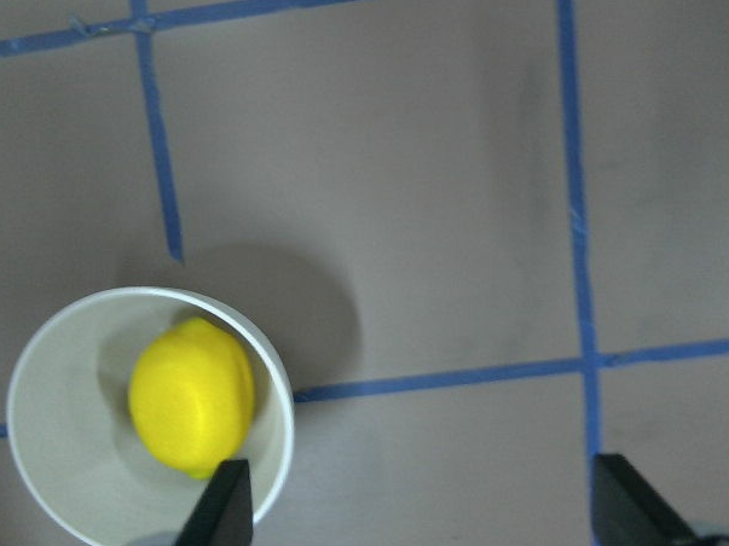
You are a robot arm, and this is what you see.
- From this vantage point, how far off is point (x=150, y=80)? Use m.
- 0.335 m
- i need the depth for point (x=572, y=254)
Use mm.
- 335 mm
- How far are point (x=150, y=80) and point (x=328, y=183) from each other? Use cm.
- 12.1 cm
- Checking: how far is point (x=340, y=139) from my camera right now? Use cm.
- 33.3 cm
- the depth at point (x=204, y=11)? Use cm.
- 32.6 cm
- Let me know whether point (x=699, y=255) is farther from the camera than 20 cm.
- yes
